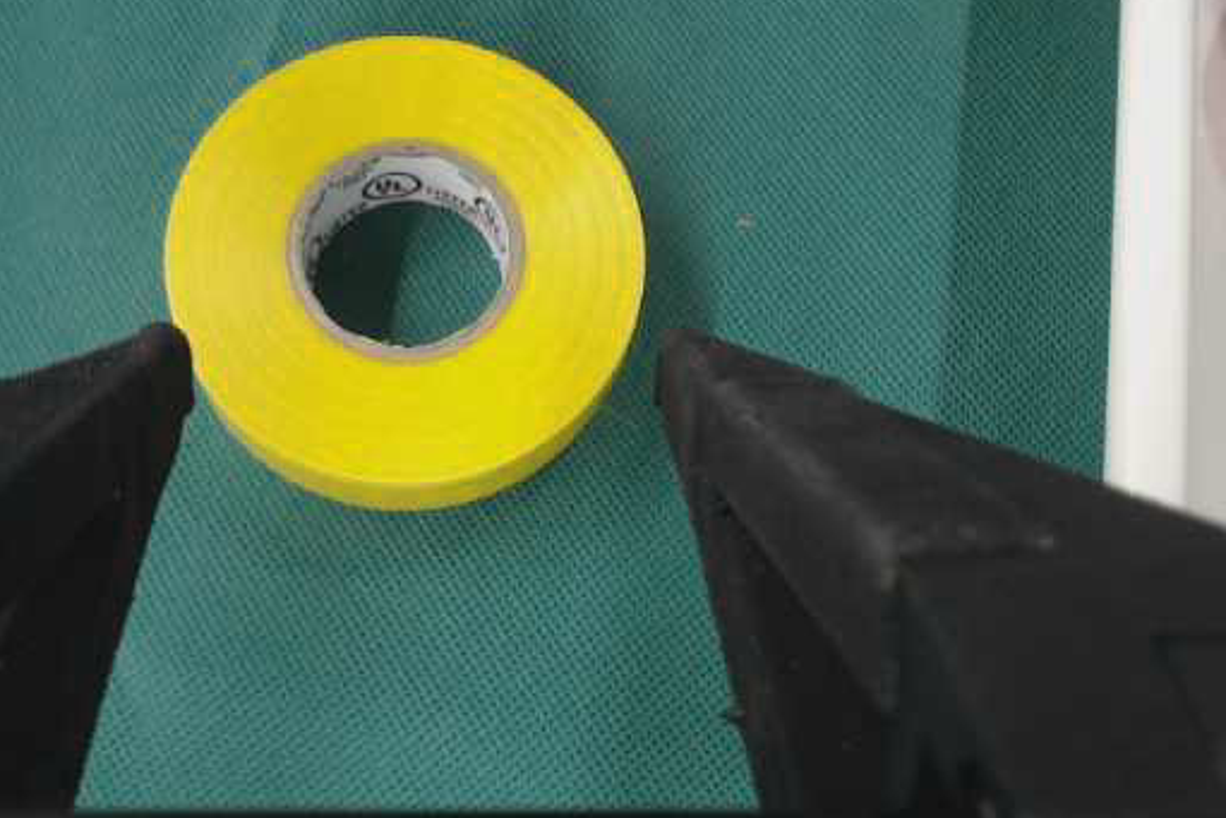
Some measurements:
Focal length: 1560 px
Tell me the width of the yellow tape at (380,121) in the real world.
1) 4.7 centimetres
2) 7.3 centimetres

2

